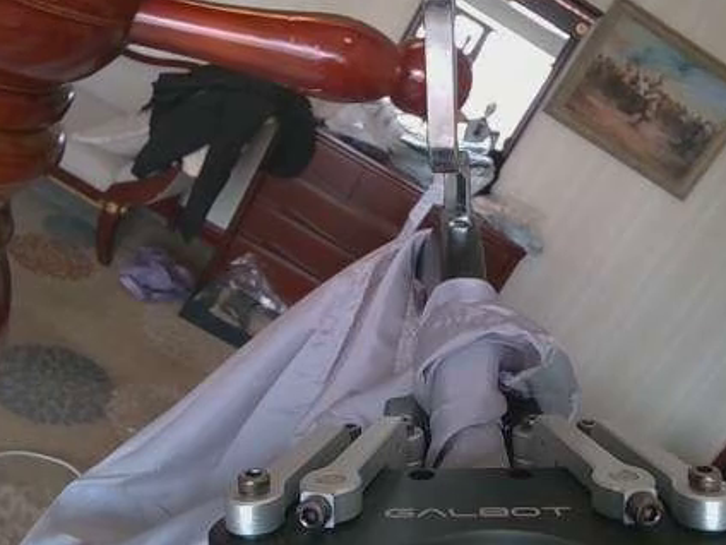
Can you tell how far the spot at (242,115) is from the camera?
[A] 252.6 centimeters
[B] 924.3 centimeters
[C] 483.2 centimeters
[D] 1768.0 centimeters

[A] 252.6 centimeters

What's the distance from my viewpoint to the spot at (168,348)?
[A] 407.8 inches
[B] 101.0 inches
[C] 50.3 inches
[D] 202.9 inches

[B] 101.0 inches

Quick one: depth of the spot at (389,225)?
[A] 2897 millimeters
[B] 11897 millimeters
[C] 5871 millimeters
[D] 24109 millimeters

[A] 2897 millimeters

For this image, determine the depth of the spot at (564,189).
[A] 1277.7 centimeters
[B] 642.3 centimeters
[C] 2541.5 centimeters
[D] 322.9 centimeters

[D] 322.9 centimeters

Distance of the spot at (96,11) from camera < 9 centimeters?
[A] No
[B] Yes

[A] No

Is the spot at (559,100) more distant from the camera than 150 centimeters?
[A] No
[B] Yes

[B] Yes

